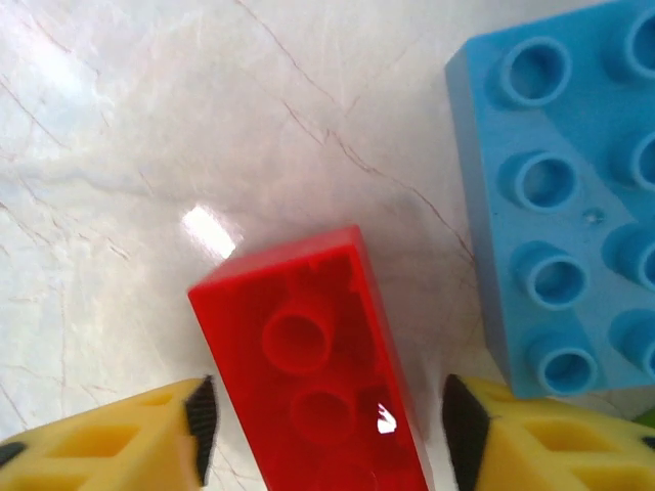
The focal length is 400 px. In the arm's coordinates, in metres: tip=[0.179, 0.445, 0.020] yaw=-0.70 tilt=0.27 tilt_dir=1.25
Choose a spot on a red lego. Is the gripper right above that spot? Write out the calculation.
Red lego: pixel (317, 378)
Going straight down, the gripper lands at: (329, 398)
Error right in the picture ~ -0.001 m
Error up in the picture ~ 0.014 m
Picture right, in the arm's axes = (cos(yaw), sin(yaw)) = (cos(-0.70), sin(-0.70)) = (0.765, -0.644)
Picture up, in the arm's axes = (-sin(yaw), cos(yaw)) = (0.644, 0.765)
Move = error right * picture right + error up * picture up = -0.001 * (0.765, -0.644) + 0.014 * (0.644, 0.765) = (0.008, 0.011) m
Goal = tip + move = (0.179, 0.445) + (0.008, 0.011) = (0.187, 0.456) m
Distance to move = sqrt(0.008**2 + 0.011**2) = 0.014 m
Lined up (within 0.02 m)? 0.014 < 0.02, so yes
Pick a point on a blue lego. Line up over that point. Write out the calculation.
Blue lego: pixel (558, 205)
Going straight down, the gripper lands at: (329, 398)
Error right in the picture ~ 0.038 m
Error up in the picture ~ 0.046 m
Picture right, in the arm's axes = (cos(yaw), sin(yaw)) = (cos(-0.70), sin(-0.70)) = (0.765, -0.644)
Picture up, in the arm's axes = (-sin(yaw), cos(yaw)) = (0.644, 0.765)
Move = error right * picture right + error up * picture up = 0.038 * (0.765, -0.644) + 0.046 * (0.644, 0.765) = (0.059, 0.011) m
Goal = tip + move = (0.179, 0.445) + (0.059, 0.011) = (0.238, 0.456) m
Distance to move = sqrt(0.059**2 + 0.011**2) = 0.060 m
Already lined up (within 0.02 m)? 0.060 >= 0.02, so no
